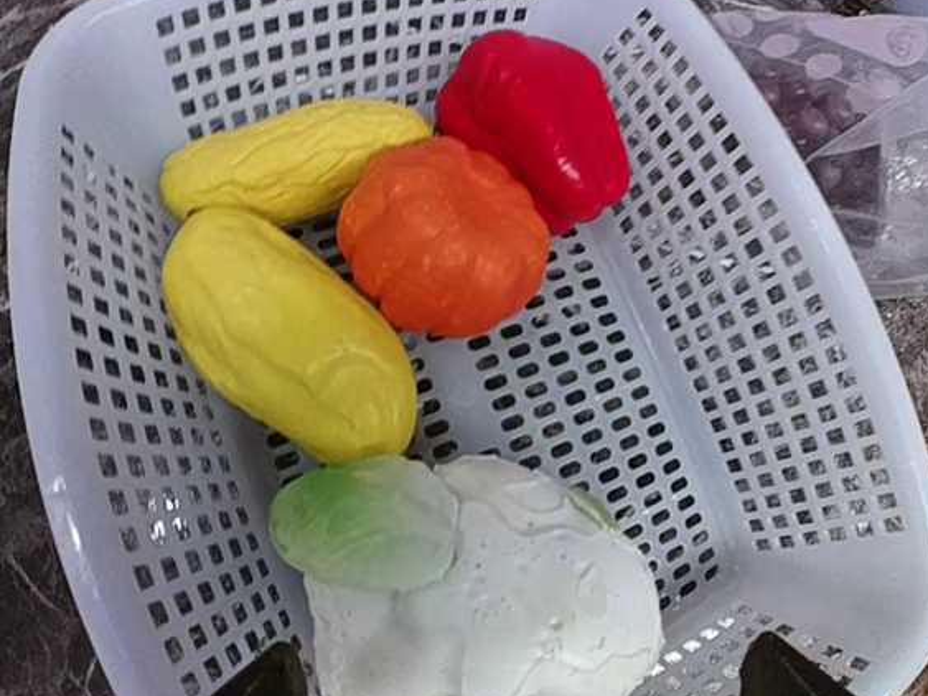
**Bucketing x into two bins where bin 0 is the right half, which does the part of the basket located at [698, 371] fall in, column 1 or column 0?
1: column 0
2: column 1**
1: column 0

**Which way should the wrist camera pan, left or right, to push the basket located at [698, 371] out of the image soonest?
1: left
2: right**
1: left

